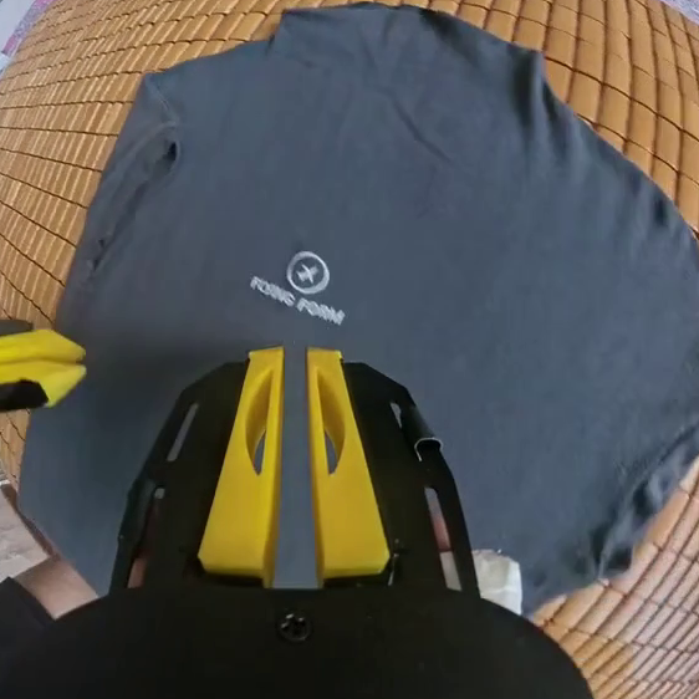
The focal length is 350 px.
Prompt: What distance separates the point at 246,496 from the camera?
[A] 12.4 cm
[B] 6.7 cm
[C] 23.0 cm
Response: B

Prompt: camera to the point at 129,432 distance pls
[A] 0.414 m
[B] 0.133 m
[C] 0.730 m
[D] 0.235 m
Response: D

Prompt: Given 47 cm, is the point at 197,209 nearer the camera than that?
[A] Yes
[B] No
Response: A

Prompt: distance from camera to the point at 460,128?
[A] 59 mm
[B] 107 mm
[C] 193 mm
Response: C

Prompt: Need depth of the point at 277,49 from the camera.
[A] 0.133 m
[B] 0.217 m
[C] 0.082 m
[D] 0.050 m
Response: B

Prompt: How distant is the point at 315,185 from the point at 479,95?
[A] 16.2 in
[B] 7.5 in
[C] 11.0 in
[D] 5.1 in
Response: D

